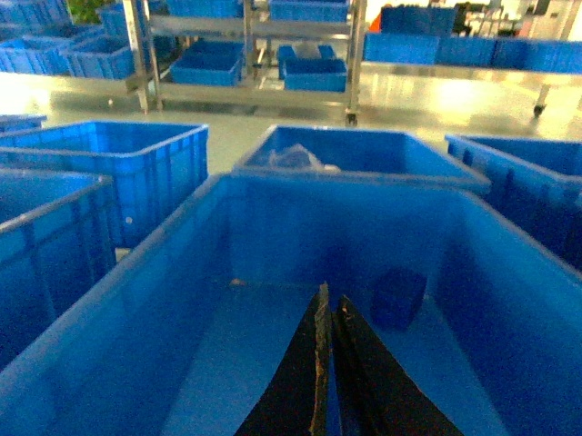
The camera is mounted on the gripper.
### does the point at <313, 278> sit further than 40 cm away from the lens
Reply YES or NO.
YES

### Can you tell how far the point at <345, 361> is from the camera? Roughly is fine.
8 cm

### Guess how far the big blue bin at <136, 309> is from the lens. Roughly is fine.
24 cm

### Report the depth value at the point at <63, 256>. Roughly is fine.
37 cm

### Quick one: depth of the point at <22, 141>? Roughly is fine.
71 cm

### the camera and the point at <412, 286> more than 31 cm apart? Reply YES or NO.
YES

